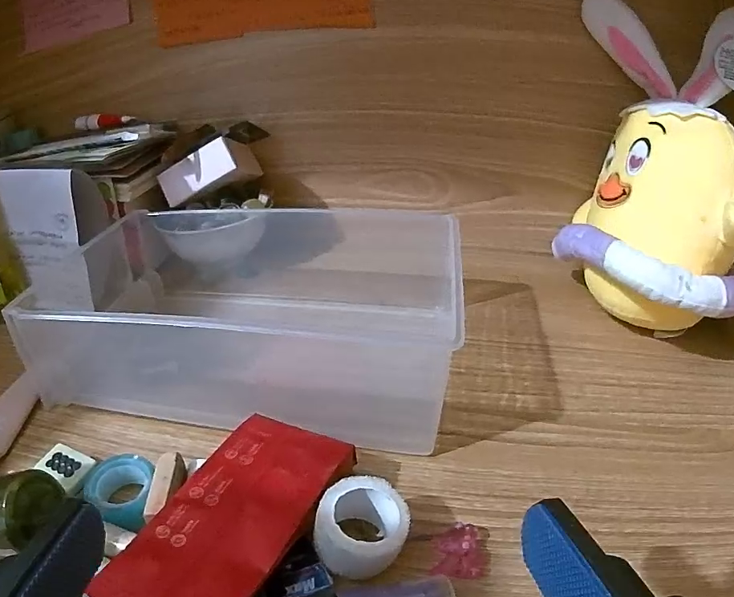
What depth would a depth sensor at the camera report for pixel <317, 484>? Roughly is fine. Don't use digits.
twenty centimetres
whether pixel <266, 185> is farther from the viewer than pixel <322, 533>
yes
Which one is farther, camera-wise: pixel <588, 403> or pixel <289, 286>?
pixel <289, 286>
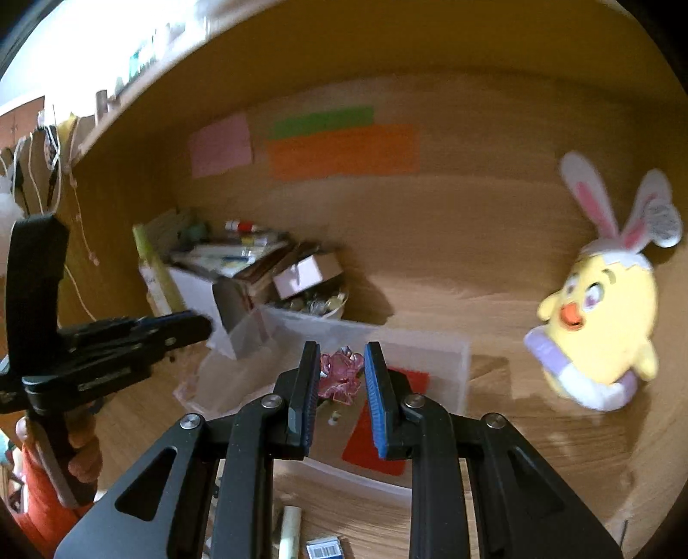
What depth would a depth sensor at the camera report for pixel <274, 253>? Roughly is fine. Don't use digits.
thirty-six centimetres
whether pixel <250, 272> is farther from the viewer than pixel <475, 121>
yes
